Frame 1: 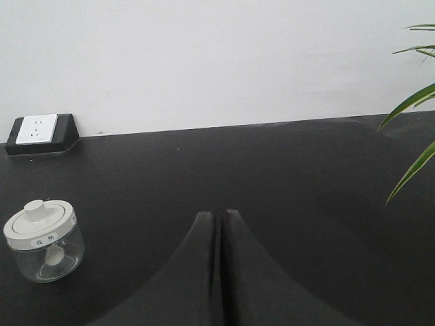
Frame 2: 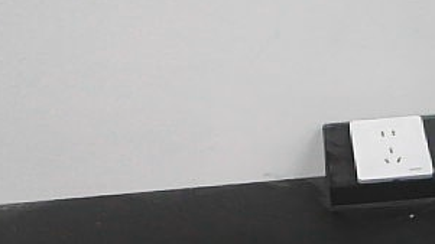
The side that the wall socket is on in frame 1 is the left.
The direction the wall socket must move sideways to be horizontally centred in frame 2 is left.
